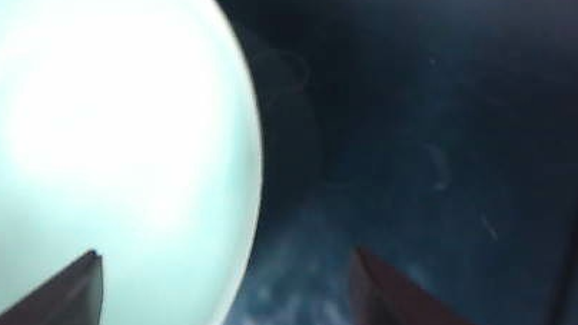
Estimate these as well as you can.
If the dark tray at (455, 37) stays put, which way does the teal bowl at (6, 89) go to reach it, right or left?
Right

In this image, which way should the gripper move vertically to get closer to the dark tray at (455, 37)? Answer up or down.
Up

